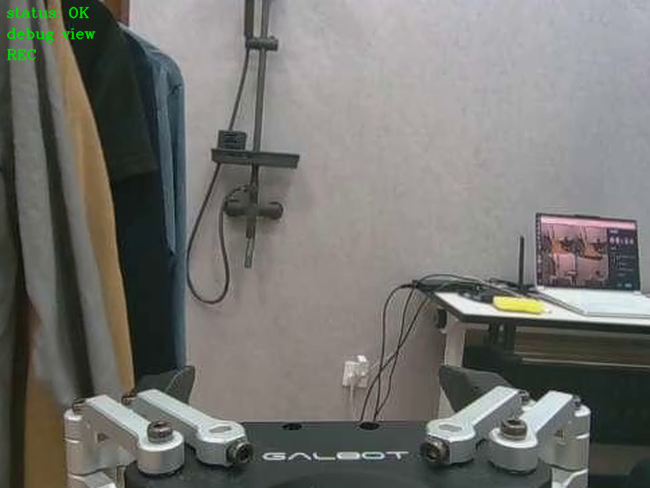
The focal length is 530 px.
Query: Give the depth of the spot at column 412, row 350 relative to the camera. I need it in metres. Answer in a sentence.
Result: The spot at column 412, row 350 sits 1.84 m from the camera.
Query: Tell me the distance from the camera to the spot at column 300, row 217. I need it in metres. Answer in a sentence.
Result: The distance between the lens and the spot at column 300, row 217 is 1.80 m.
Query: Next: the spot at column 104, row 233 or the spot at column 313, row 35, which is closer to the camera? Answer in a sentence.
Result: Between the spot at column 313, row 35 and the spot at column 104, row 233, the nearer to the camera turns out to be the spot at column 104, row 233.
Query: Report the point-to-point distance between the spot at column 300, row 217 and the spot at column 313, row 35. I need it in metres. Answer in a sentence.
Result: The actual distance between the spot at column 300, row 217 and the spot at column 313, row 35 is close to 0.60 m.
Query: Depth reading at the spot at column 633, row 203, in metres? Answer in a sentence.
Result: The camera is separated from the spot at column 633, row 203 by 1.89 m.
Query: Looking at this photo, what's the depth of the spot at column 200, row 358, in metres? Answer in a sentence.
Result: The distance between the camera and the spot at column 200, row 358 comes out to 1.82 m.
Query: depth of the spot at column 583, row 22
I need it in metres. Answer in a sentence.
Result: The spot at column 583, row 22 is at a depth of 1.82 m.
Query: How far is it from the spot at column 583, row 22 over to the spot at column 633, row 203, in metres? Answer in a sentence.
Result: The vector from the spot at column 583, row 22 to the spot at column 633, row 203 has a length of 0.64 m.
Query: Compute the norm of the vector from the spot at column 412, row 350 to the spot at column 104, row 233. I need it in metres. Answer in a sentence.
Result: The direct distance between the spot at column 412, row 350 and the spot at column 104, row 233 works out to 1.53 m.
